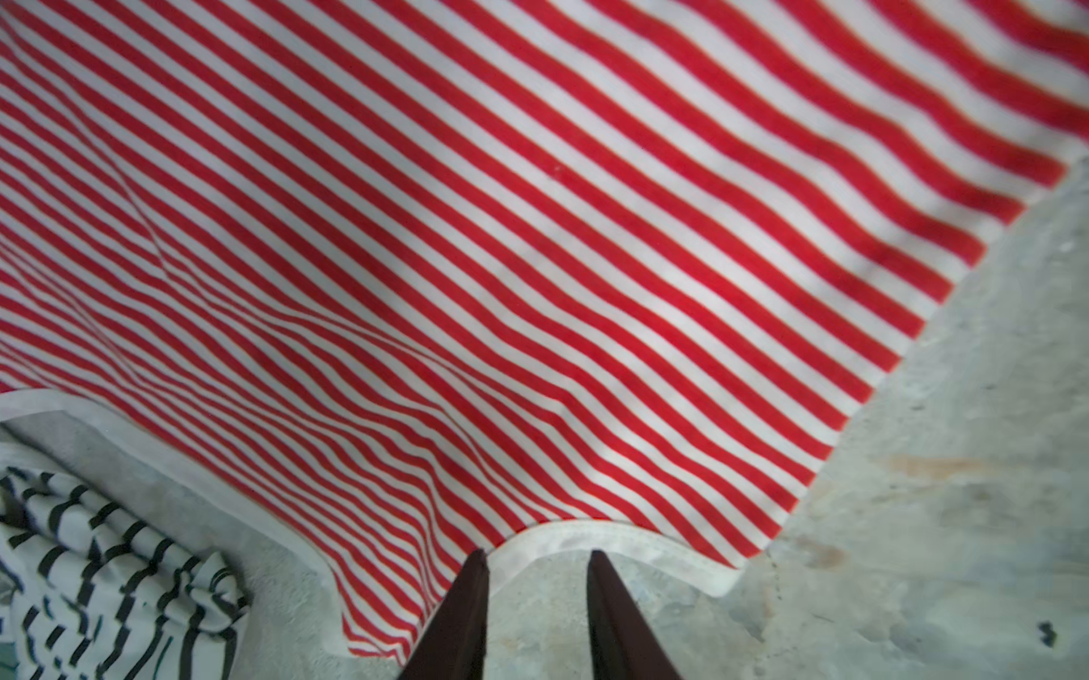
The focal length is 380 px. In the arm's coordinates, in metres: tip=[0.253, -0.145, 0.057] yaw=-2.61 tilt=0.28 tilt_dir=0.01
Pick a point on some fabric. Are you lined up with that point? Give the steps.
Fabric: at (119, 607)
Going straight down, the gripper lands at: (571, 447)
Offset right in the image ~ -0.237 m
Offset up in the image ~ -0.113 m
Image right, in the arm's axes = (cos(yaw), sin(yaw)) = (cos(-2.61), sin(-2.61)) = (-0.862, -0.507)
Image up, in the arm's axes = (-sin(yaw), cos(yaw)) = (0.507, -0.862)
Move = offset right * image right + offset up * image up = -0.237 * (-0.862, -0.507) + (-0.113) * (0.507, -0.862) = (0.147, 0.218) m
Target = tip + move = (0.253, -0.145) + (0.147, 0.218) = (0.400, 0.073) m
Length of the move = sqrt(0.147**2 + 0.218**2) = 0.263 m
Lined up (within 0.02 m)? 0.263 >= 0.02, so no
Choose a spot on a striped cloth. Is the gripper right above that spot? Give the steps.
Striped cloth: at (489, 267)
Going straight down, the gripper lands at: (571, 447)
Offset right in the image ~ -0.029 m
Offset up in the image ~ 0.060 m
Image right, in the arm's axes = (cos(yaw), sin(yaw)) = (cos(-2.61), sin(-2.61)) = (-0.862, -0.507)
Image up, in the arm's axes = (-sin(yaw), cos(yaw)) = (0.507, -0.862)
Move = offset right * image right + offset up * image up = -0.029 * (-0.862, -0.507) + 0.060 * (0.507, -0.862) = (0.055, -0.037) m
Target = tip + move = (0.253, -0.145) + (0.055, -0.037) = (0.308, -0.182) m
Length of the move = sqrt(0.055**2 + (-0.037)**2) = 0.066 m
Lined up (within 0.02 m)? 0.066 >= 0.02, so no
